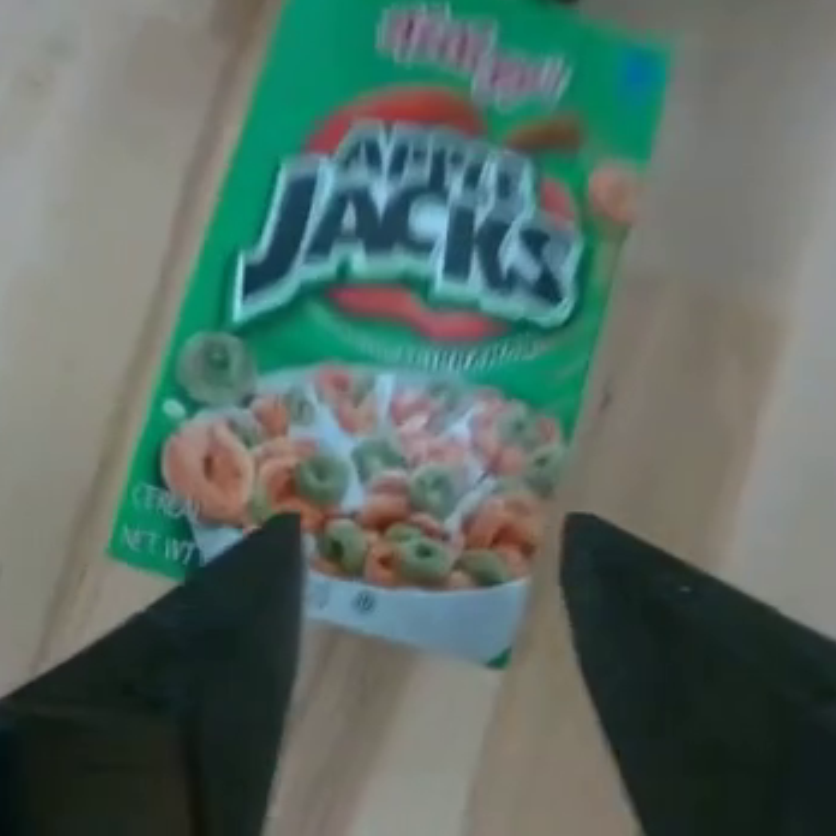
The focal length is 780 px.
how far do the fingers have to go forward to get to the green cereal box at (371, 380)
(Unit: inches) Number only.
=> 1.1
